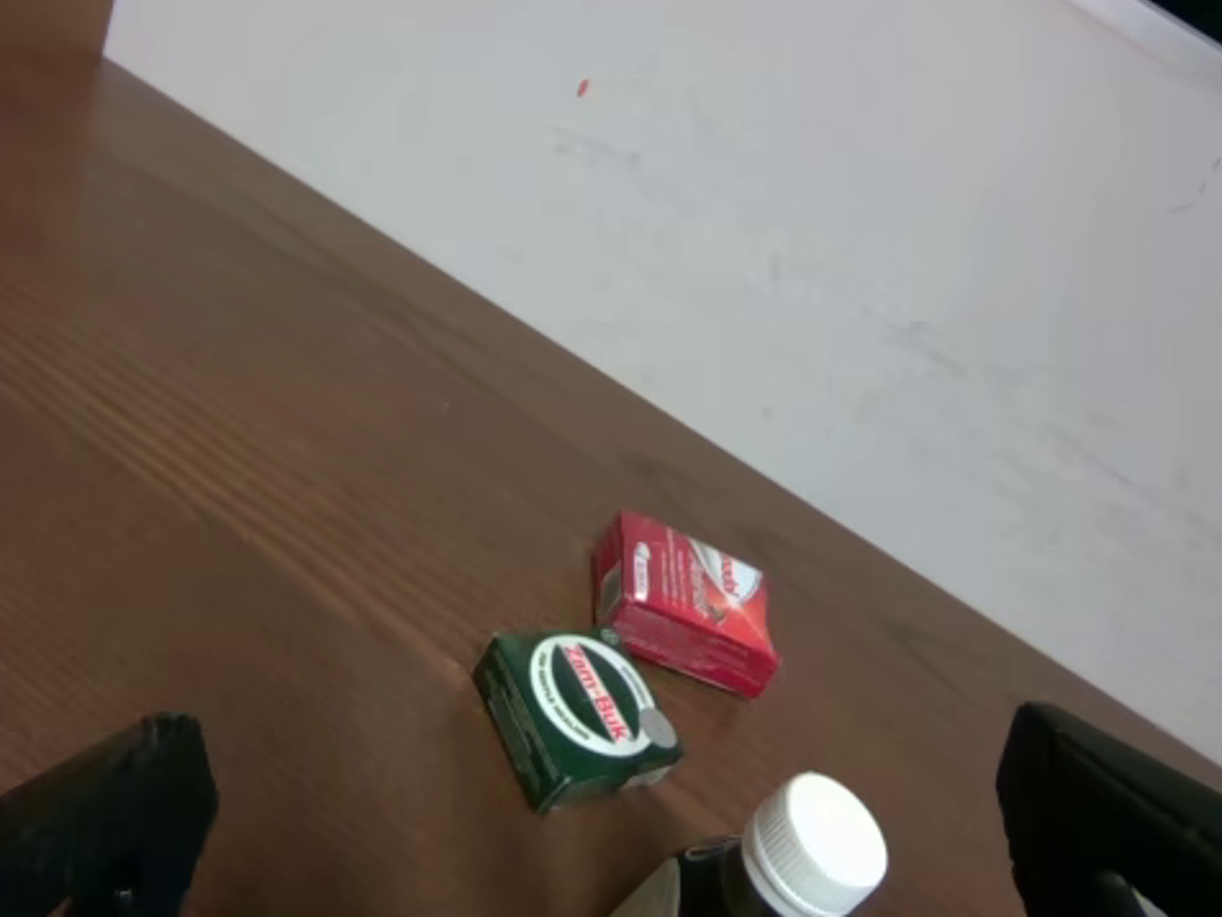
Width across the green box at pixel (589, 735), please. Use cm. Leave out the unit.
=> 6.0
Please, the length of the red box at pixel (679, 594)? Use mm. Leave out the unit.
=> 93
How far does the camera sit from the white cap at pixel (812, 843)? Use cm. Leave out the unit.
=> 19.2
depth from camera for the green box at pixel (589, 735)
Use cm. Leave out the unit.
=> 30.1
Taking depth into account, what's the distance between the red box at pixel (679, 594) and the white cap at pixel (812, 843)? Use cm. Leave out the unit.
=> 19.4
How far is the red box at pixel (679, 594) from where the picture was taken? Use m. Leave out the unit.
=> 0.384
